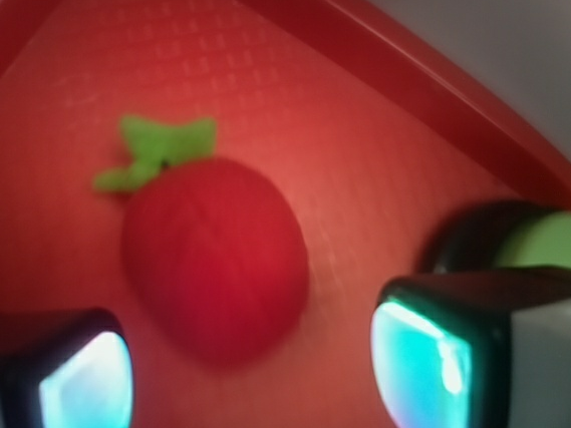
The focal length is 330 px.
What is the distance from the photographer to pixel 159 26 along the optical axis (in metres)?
0.108

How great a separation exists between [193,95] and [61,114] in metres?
0.043

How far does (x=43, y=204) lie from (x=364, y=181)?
0.107m

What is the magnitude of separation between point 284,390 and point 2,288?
93mm

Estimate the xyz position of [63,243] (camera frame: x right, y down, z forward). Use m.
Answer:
(-0.068, 0.009, 0.094)

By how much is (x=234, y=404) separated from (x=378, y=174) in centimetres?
9.2

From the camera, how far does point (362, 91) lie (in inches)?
4.98

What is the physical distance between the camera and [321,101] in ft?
0.399

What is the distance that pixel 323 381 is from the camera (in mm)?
110

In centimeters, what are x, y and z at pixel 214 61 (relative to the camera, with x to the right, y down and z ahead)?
(-2.5, -5.4, 11.3)

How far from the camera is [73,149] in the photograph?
98mm

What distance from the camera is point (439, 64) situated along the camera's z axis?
117mm

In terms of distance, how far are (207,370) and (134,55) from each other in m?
0.106

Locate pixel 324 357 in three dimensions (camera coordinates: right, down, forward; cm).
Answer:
(1.3, 4.8, 11.1)

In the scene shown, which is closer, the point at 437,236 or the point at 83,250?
the point at 83,250

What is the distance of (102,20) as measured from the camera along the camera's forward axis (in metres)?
0.103

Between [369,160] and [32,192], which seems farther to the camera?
[369,160]

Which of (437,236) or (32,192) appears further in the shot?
(437,236)

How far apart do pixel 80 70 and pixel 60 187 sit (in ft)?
0.131

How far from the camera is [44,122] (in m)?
0.096

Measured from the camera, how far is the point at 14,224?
0.091 meters
